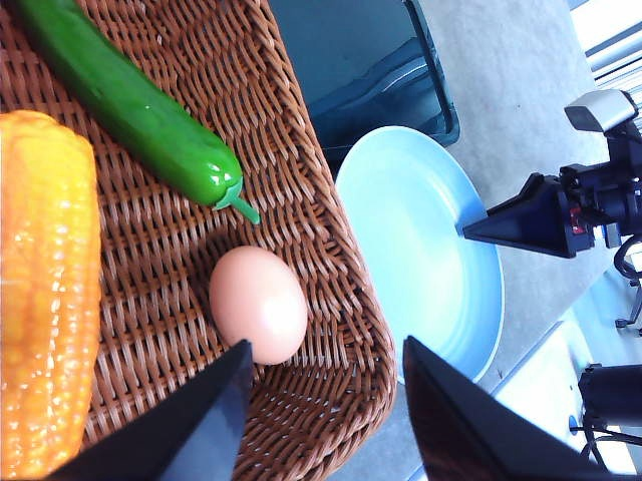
Turn the image a quarter turn counterclockwise. Which of the green pepper @ (x=186, y=155) or the egg @ (x=257, y=300) would then be further left?
Options: the egg | the green pepper
=> the green pepper
A hand sweeping in sideways from the left side of the frame would come level with which one first, the egg @ (x=257, y=300) or the orange vegetable @ (x=50, y=265)?
Options: the egg | the orange vegetable
=> the orange vegetable
To push the orange vegetable @ (x=50, y=265) away from the egg @ (x=257, y=300), which side of the orange vegetable @ (x=50, y=265) does my hand go on, left or right, from the camera's view?
Options: right | left
=> right
